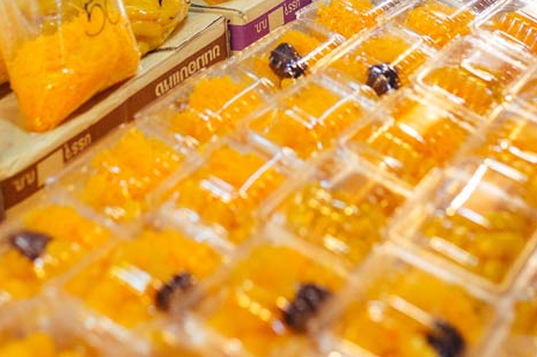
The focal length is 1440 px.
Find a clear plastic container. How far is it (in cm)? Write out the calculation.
Position in the image: (410, 331)
Edge pixels: (329, 327), (500, 333)
Size in the image = √((500 − 329)² + (333 − 327)²) = 171 px
Actual size ≈ 9.9 cm
Distance = focal length × actual size / size in the image = 1440 × 9.9 / 171 = 83.4 cm
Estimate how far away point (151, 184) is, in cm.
96.6
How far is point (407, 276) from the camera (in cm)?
86.9
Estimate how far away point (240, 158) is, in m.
0.978
